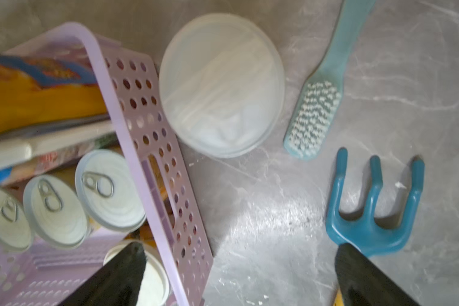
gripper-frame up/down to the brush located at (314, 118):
Up 0.020 m
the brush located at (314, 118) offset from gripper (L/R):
Right 0.069 m
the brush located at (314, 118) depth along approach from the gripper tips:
0.109 m
